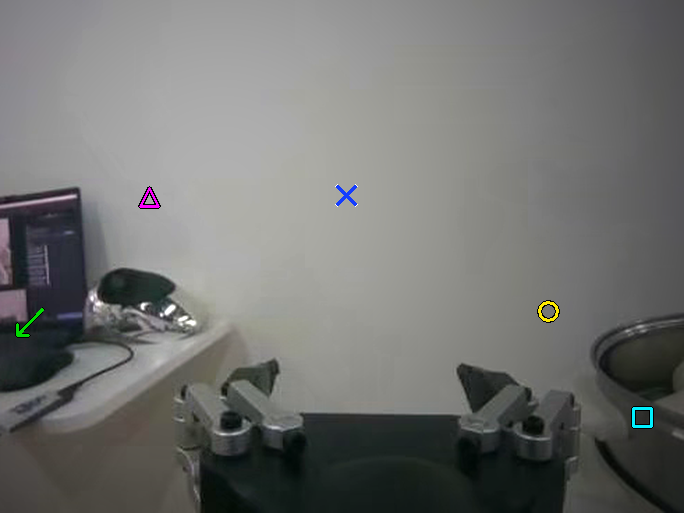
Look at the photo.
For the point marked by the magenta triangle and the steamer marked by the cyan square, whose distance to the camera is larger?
point marked by the magenta triangle

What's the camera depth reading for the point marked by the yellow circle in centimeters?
68.7

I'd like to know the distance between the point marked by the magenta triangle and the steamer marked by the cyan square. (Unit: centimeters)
76.2

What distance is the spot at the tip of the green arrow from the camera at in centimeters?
78.7

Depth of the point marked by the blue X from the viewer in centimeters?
73.2

